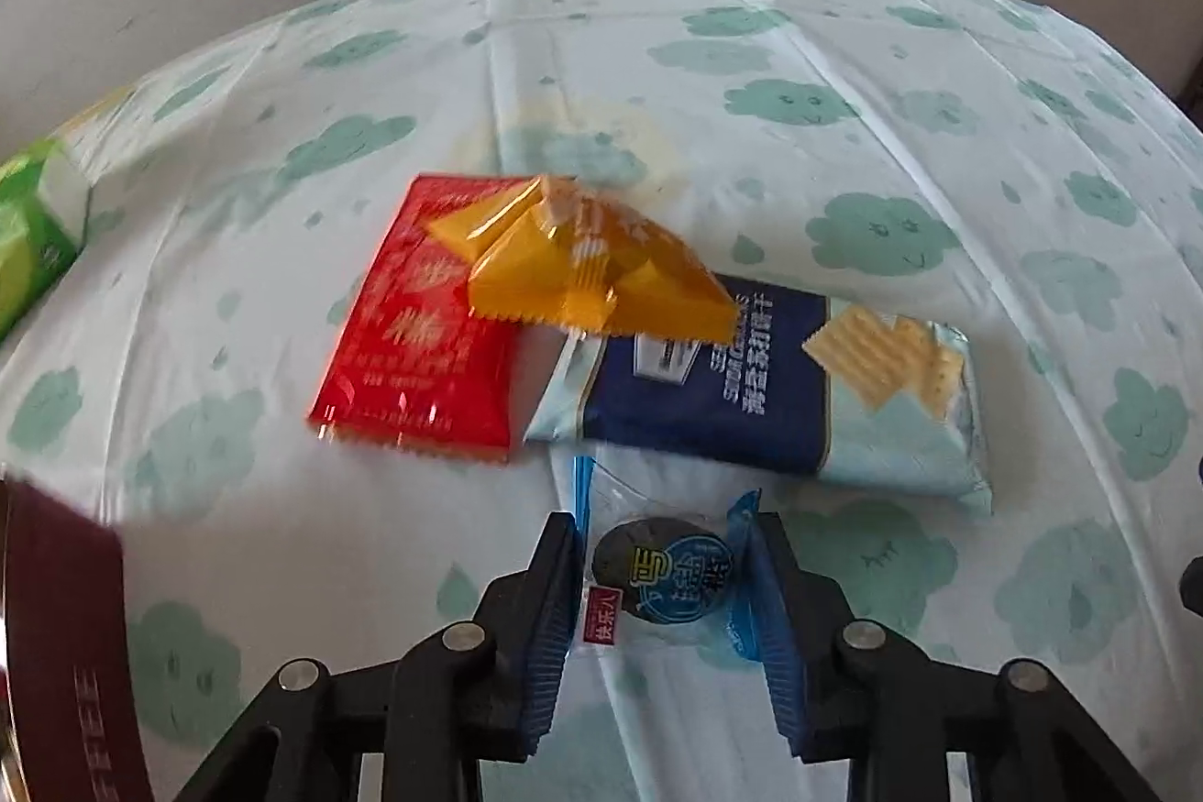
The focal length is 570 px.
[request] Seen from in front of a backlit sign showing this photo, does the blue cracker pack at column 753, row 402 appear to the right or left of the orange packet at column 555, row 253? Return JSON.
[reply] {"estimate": "right"}
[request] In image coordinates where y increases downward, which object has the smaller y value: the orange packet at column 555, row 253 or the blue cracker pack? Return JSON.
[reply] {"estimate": "the orange packet"}
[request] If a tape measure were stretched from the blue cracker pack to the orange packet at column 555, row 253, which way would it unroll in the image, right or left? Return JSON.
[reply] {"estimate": "left"}
